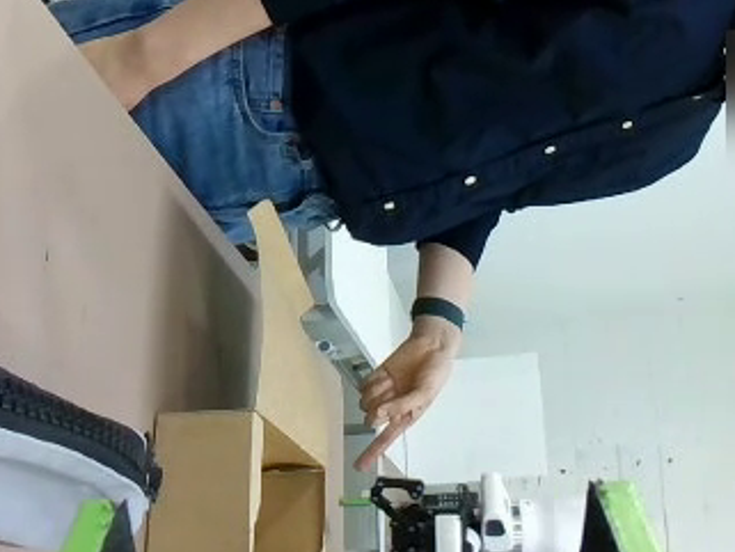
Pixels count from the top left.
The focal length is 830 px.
- farther item, the point at (591, 266) vs the point at (193, 443): The point at (591, 266).
- range the point at (170, 269) to the point at (193, 443): 16 centimeters.
- the point at (390, 42) → the point at (658, 333) length: 311 centimeters.
- more remote of the point at (470, 168) and the point at (658, 333): The point at (658, 333).
- the point at (310, 401) → the point at (591, 266) length: 265 centimeters.
